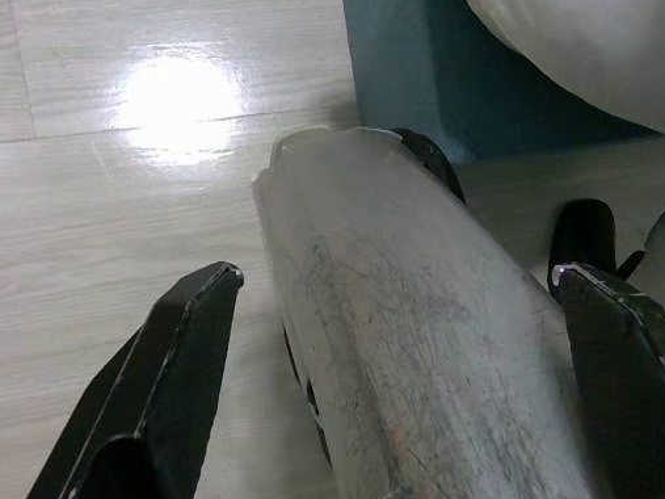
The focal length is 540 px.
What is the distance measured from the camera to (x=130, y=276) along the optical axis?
52.9cm

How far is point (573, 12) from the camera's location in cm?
18.5

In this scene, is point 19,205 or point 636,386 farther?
point 19,205

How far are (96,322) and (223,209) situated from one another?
0.163 metres

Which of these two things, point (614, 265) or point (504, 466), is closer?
point (504, 466)

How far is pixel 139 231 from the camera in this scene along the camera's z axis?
0.525 metres

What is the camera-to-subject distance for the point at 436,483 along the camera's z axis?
0.294 feet

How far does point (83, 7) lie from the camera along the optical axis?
1.612ft

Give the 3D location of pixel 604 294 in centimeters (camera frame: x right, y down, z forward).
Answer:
(4.6, 0.8, 8.9)

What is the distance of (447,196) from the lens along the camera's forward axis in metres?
0.176

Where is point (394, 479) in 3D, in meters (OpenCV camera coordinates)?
(0.011, 0.039, 0.092)

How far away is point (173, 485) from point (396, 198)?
0.345ft

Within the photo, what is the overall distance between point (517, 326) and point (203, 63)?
47.4cm

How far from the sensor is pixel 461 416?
3.84 inches

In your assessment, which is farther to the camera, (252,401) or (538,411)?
(252,401)

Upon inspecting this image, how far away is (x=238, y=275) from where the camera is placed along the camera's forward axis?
0.107 metres

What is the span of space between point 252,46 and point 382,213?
42.1 cm

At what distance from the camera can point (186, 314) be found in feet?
0.281

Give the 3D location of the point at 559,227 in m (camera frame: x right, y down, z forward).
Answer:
(0.260, -0.025, 0.599)

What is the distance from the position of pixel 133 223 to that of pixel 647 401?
50.8 centimetres

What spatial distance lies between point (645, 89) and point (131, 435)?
20.7cm
